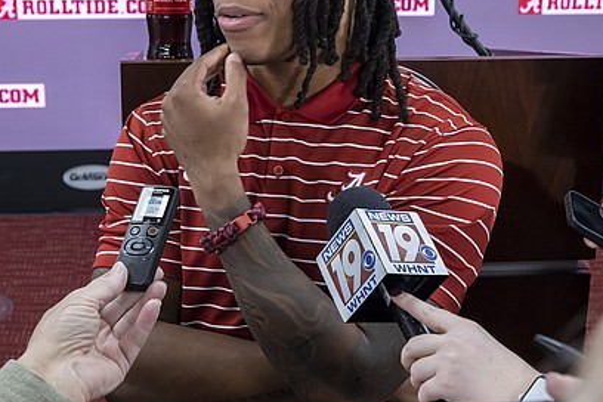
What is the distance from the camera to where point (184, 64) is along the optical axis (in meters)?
1.27

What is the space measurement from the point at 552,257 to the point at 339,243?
74cm

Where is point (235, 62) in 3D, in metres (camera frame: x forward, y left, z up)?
(1.10, 0.08, 0.17)

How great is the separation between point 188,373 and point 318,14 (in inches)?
19.7

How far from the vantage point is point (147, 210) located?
100 centimetres

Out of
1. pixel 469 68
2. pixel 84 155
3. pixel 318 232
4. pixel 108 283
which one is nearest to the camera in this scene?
pixel 108 283

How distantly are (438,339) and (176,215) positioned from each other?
1.58ft

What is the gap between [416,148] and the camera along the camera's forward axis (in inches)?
44.9

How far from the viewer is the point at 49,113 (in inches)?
157

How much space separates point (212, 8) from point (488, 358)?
0.77 metres

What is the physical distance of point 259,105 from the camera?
1.20 metres

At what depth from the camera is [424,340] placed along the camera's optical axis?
767 mm

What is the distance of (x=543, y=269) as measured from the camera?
1.53m

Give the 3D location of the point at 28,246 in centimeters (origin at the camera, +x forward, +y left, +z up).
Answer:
(372, 113, -19)

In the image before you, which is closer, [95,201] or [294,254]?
[294,254]

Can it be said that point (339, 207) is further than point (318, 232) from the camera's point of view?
No

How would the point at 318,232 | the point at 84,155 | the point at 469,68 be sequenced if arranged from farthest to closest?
the point at 84,155 → the point at 469,68 → the point at 318,232

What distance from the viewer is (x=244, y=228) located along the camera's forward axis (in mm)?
1031

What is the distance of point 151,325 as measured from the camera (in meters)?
0.98

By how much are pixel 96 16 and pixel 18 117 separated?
22.3 inches

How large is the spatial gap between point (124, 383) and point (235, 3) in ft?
1.65

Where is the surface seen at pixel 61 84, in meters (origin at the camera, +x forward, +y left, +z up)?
(3.96, 1.06, 0.51)

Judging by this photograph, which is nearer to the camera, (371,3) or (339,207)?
(339,207)
